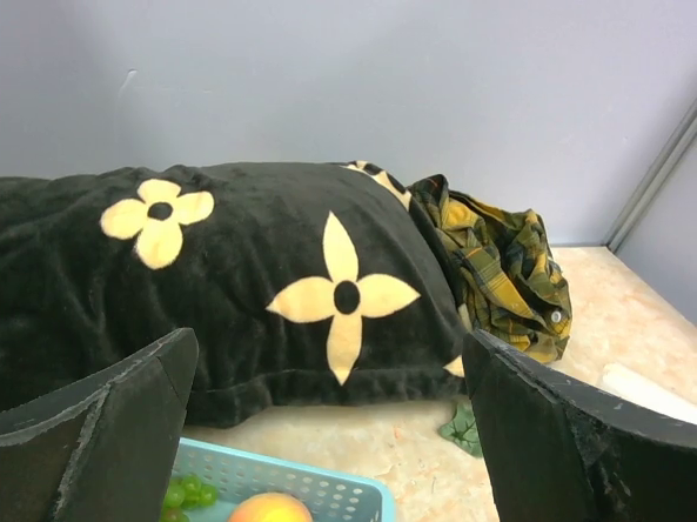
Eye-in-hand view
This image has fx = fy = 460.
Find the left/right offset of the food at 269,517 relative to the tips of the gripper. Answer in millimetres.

47 mm to the left

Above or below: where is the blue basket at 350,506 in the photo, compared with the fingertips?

below

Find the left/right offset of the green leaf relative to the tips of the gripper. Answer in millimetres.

155 mm to the right

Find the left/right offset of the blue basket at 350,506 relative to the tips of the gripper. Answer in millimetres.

20 mm to the right

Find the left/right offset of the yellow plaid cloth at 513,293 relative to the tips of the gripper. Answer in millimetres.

198 mm to the right

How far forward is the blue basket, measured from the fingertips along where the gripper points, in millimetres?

30 mm

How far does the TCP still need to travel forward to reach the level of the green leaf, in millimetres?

136 mm

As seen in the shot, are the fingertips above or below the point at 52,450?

above

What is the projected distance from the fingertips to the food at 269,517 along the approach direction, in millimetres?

10 mm

